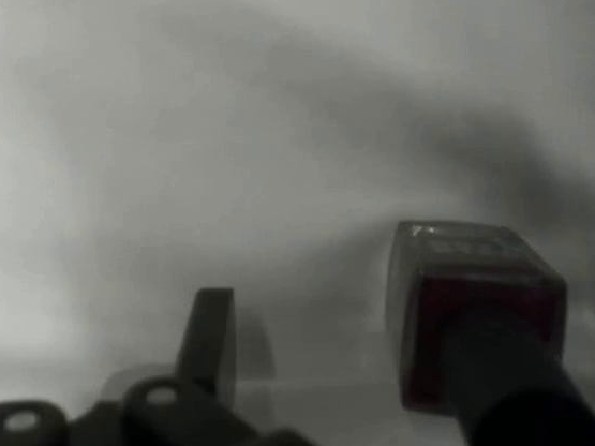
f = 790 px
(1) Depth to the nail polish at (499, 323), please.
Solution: roughly 12.7 centimeters
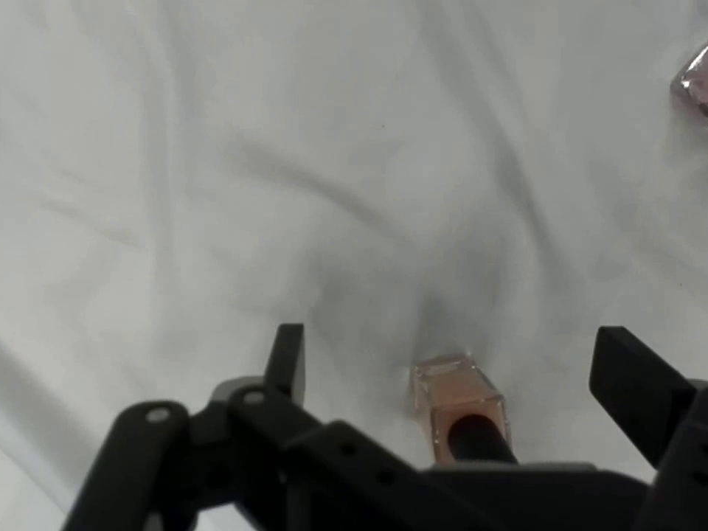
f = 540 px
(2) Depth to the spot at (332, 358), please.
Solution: roughly 22.5 centimeters
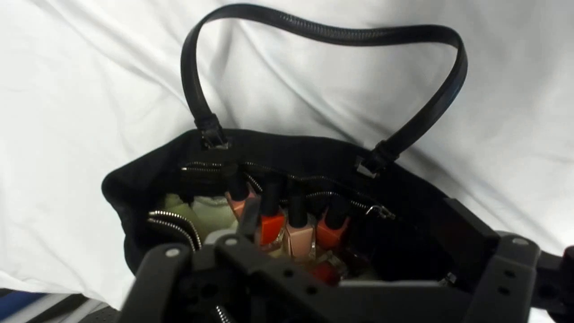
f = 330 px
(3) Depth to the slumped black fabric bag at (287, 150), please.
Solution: roughly 28.6 centimeters
